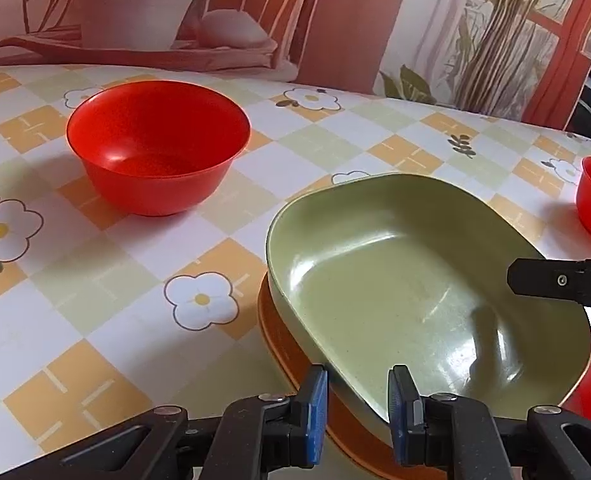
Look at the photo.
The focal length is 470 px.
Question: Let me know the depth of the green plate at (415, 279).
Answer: 223 mm

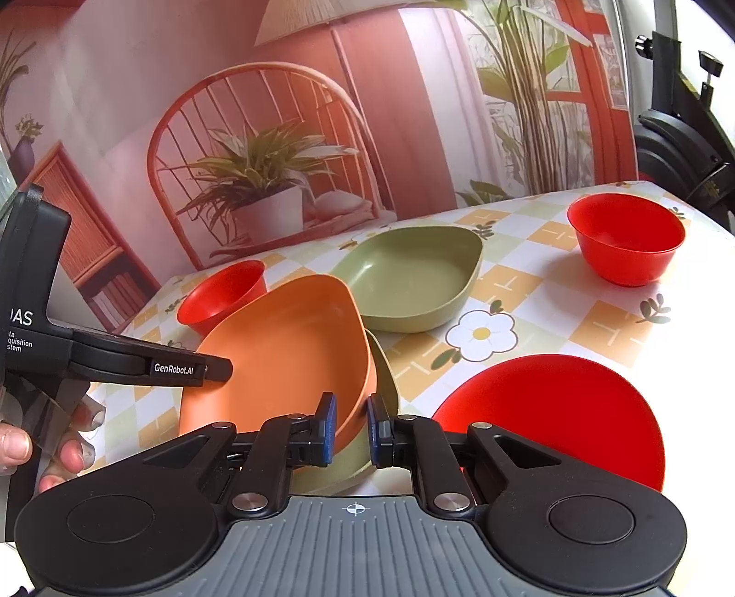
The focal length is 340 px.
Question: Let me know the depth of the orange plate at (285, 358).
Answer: 205 mm

